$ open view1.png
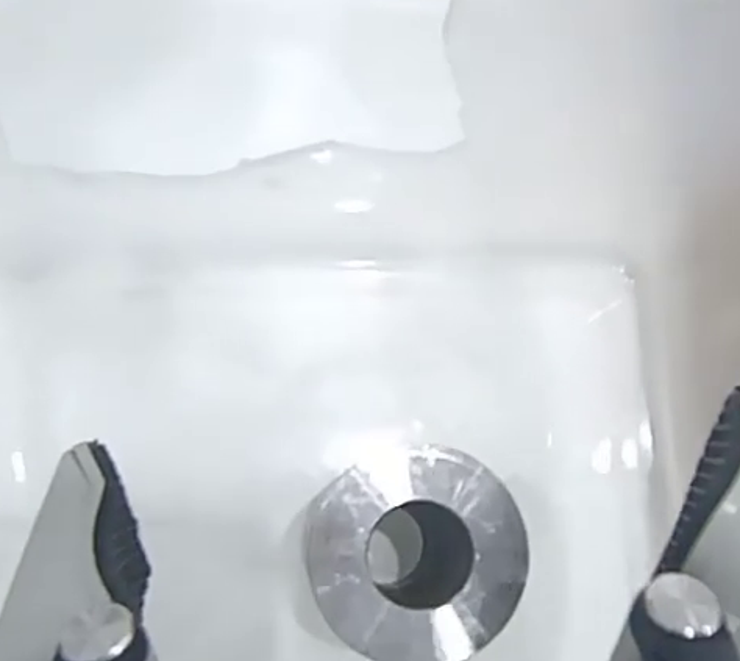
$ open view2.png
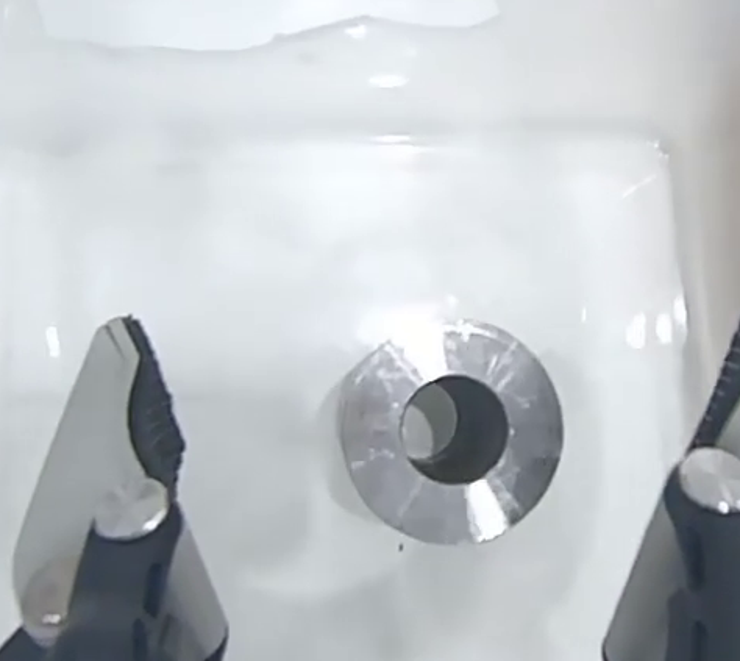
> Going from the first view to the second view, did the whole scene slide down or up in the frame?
up
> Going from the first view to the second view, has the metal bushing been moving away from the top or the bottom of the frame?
the bottom
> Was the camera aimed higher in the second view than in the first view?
no
